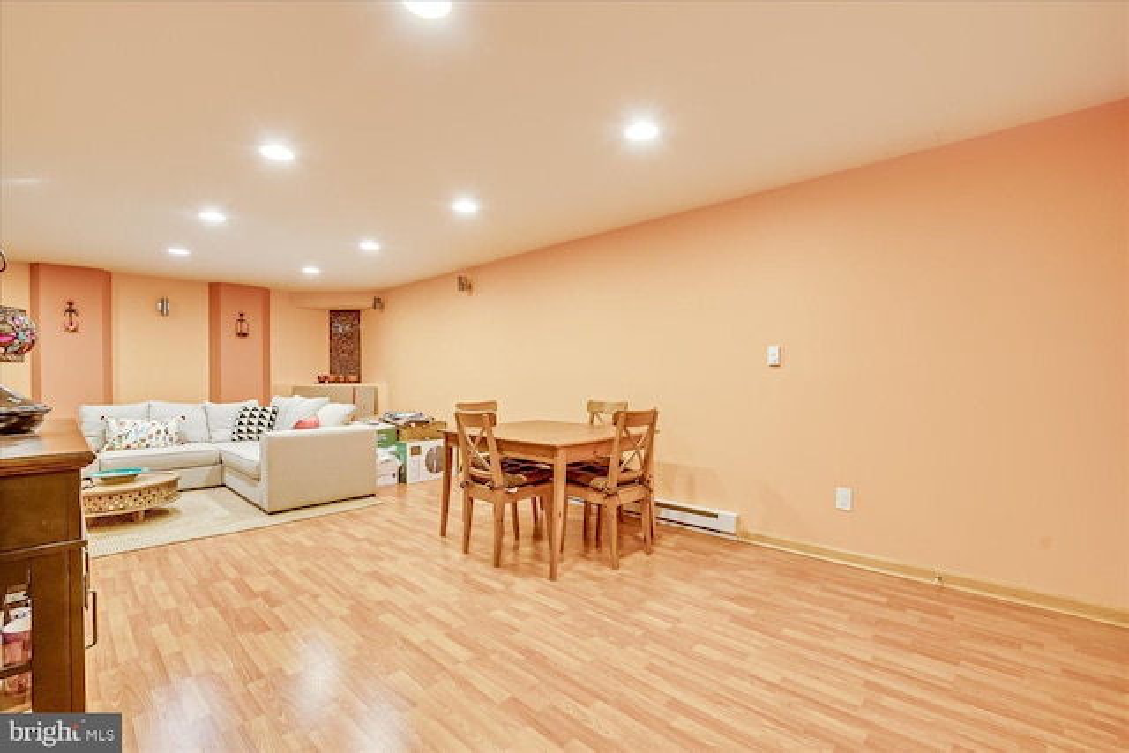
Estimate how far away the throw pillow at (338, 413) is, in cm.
520.3
